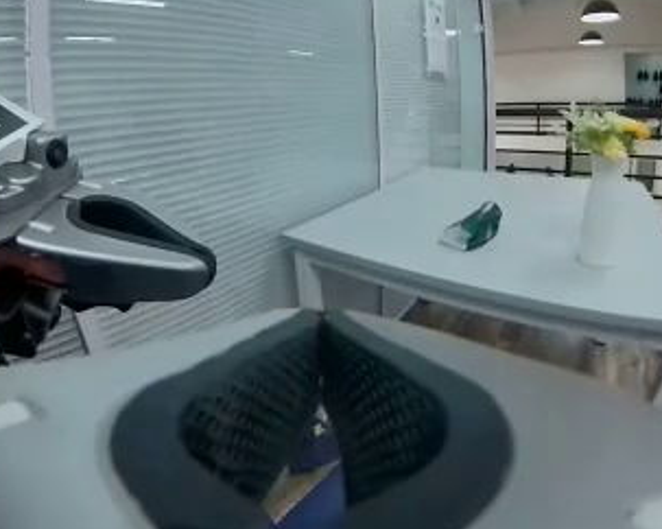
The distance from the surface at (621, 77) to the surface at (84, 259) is 553.8 centimetres.
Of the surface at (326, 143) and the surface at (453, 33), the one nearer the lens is the surface at (326, 143).
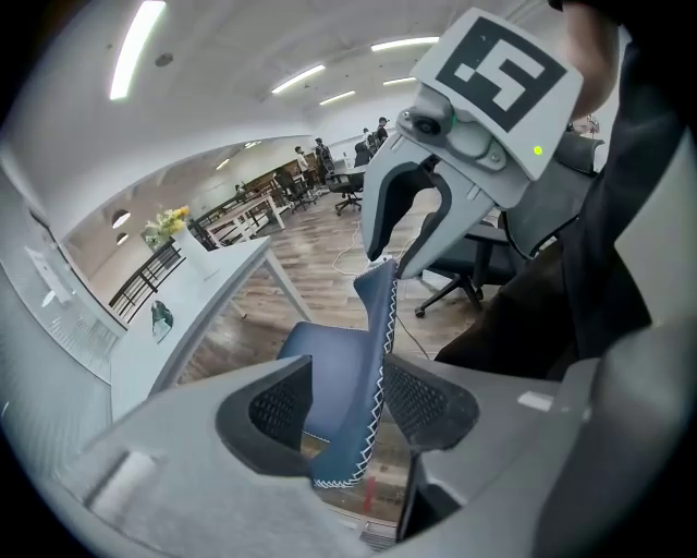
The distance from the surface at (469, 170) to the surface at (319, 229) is 260.7 centimetres.
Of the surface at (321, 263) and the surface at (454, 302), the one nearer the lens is the surface at (454, 302).
